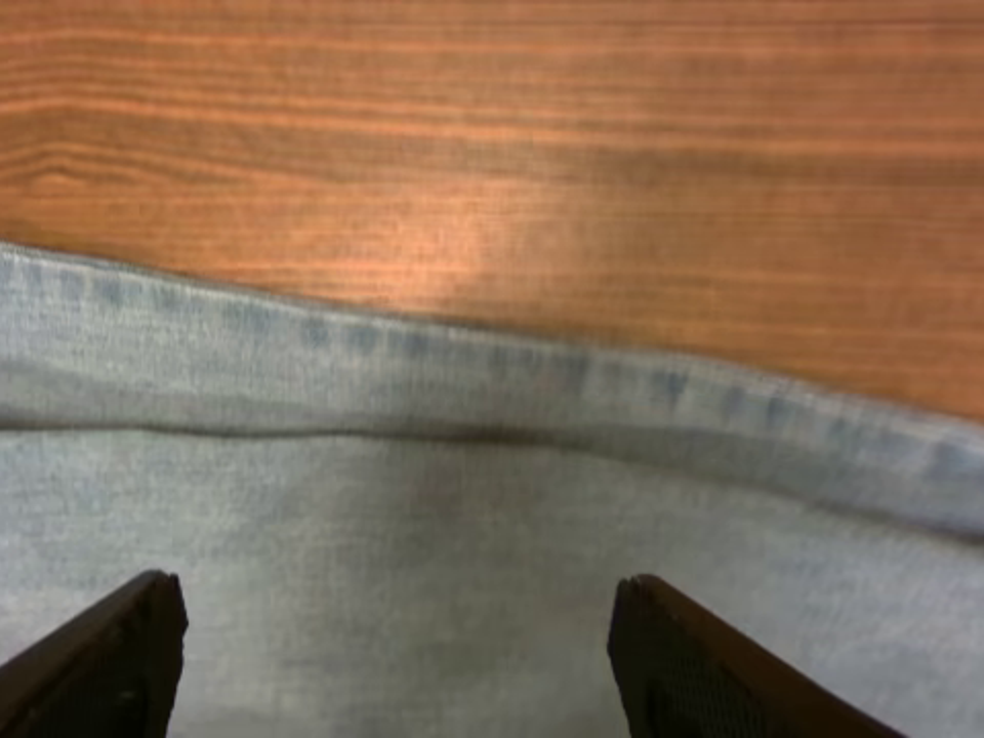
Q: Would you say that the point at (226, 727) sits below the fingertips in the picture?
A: yes
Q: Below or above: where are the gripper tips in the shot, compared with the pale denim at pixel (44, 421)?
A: below
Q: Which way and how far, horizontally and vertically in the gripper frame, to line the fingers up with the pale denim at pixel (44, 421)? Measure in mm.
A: left by 111 millimetres and down by 30 millimetres
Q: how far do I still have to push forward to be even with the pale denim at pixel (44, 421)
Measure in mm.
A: 108 millimetres
